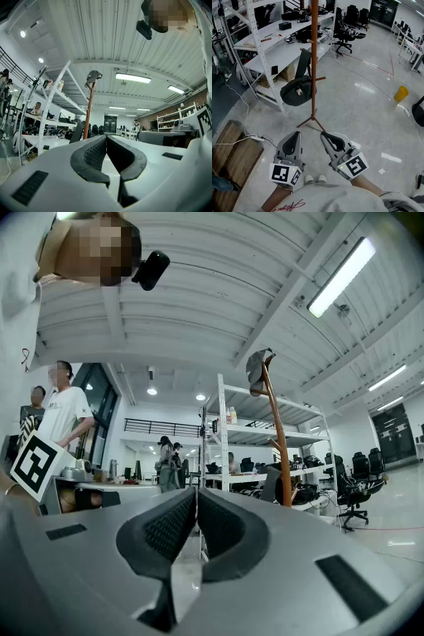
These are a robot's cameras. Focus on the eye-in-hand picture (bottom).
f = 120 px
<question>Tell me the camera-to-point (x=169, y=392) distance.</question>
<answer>Roughly 5.85 m.</answer>
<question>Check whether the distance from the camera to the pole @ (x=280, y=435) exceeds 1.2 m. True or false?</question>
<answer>False.</answer>
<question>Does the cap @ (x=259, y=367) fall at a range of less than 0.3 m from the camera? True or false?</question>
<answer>False.</answer>
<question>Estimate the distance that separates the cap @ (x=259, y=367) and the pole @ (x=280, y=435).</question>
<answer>Roughly 0.36 m.</answer>
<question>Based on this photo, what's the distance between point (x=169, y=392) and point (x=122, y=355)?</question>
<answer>Roughly 4.42 m.</answer>
